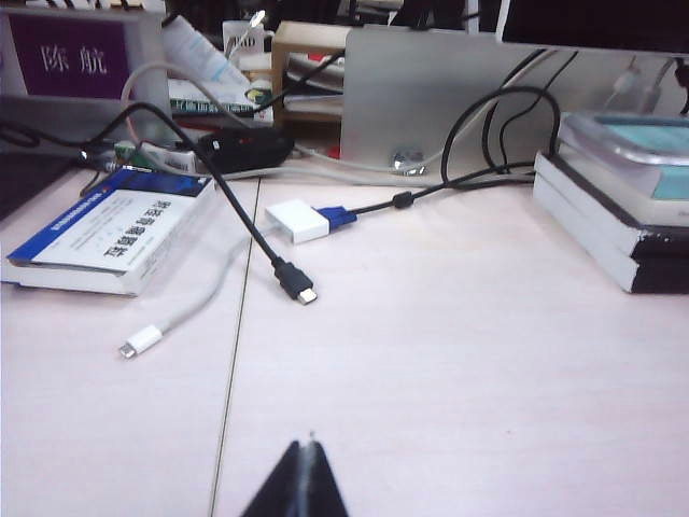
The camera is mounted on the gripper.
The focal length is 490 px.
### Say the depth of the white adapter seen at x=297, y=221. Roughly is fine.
Maybe 46 cm.

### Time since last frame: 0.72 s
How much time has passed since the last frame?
0.72 s

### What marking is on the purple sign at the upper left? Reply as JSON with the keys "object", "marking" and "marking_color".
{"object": "purple sign", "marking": "two Chinese characters", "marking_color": "white"}

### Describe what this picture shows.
A pale desk with black and white cables, a white adapter with a blue plug, boxes or books at both sides, and a dark gripper tip at the bottom edge.

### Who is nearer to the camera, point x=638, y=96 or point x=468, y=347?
point x=468, y=347

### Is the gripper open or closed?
It looks closed

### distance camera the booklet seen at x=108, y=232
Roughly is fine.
Roughly 40 cm.

